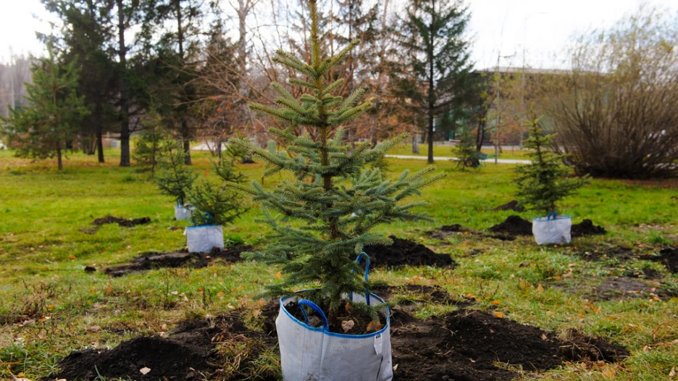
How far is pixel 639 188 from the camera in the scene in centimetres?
1501

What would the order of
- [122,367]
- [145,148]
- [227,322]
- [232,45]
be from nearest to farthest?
[122,367] → [227,322] → [232,45] → [145,148]

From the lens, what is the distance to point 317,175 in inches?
128

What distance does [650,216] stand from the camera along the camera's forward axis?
10.8 m

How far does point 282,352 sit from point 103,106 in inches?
952

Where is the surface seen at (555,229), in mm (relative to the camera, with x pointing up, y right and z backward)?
(-655, 3589, -8078)

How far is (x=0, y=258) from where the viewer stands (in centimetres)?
789

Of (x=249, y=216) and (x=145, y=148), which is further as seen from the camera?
(x=145, y=148)

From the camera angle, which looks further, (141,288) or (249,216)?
(249,216)

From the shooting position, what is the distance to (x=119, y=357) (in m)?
3.11

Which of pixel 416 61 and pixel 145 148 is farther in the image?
pixel 416 61

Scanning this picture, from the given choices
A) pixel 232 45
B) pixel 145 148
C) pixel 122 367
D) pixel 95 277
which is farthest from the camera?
pixel 145 148

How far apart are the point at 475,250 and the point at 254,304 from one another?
4646 millimetres

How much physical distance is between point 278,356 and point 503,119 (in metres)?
27.1

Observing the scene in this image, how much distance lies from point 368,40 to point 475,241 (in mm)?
8444

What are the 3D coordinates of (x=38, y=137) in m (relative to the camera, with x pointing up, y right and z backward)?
(2.27, -12.99, -21.06)

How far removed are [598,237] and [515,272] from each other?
3.28m

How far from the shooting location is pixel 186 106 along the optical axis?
24922 millimetres

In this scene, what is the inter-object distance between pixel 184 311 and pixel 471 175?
58.1 ft

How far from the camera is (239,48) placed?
14.3 metres

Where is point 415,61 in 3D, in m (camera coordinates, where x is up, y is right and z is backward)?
(7.07, 4.20, -26.75)

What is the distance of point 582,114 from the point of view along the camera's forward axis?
648 inches

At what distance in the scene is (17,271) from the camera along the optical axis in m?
7.15
